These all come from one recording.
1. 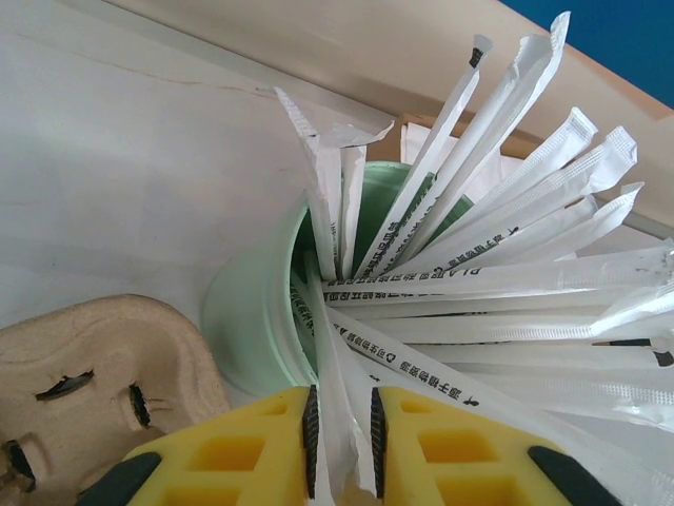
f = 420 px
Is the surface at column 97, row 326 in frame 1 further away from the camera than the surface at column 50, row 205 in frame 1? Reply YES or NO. NO
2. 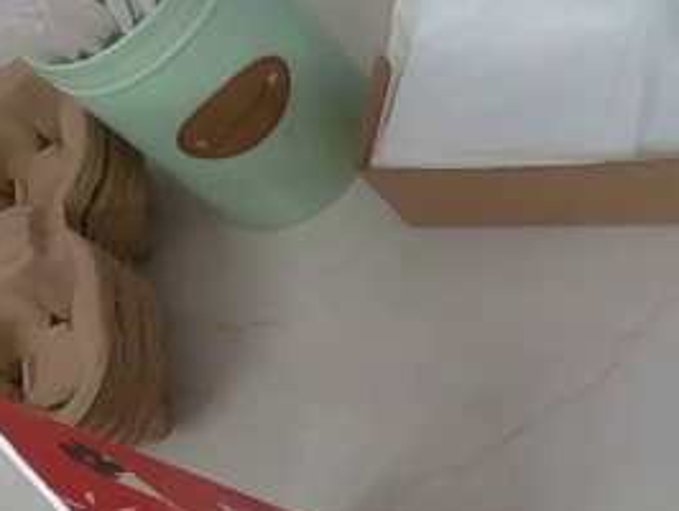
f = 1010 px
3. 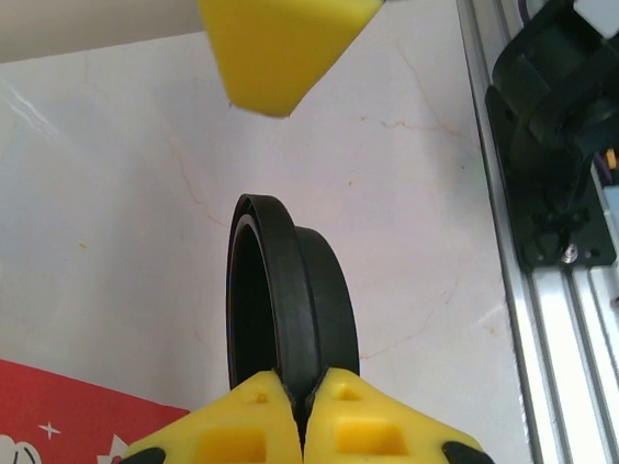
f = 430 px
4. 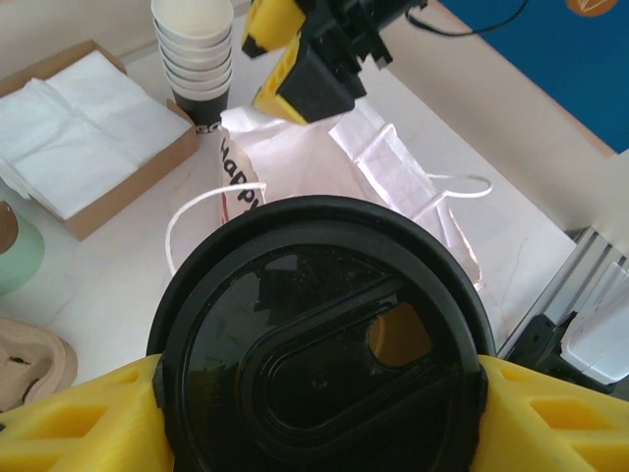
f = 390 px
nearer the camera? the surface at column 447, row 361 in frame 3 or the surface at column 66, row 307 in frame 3 The surface at column 447, row 361 in frame 3
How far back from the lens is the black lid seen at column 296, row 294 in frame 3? Approximately 3.6in
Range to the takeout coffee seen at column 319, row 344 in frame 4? Approximately 3.5in
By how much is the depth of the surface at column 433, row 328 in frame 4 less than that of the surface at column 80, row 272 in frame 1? 6.0in
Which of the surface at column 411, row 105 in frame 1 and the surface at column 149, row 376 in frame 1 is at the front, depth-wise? The surface at column 149, row 376 in frame 1
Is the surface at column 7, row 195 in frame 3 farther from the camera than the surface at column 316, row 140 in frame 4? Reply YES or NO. YES
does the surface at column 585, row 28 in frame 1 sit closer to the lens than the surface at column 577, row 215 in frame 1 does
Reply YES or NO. NO
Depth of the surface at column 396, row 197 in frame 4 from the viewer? Approximately 13.4in
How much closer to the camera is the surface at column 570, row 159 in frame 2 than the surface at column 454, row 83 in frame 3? 2.4in
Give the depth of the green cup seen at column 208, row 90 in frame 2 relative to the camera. Approximately 16.5in
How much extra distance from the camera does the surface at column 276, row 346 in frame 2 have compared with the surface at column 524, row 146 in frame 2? Approximately 2.9in
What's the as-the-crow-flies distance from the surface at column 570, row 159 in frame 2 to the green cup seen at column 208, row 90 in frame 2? Approximately 5.7in
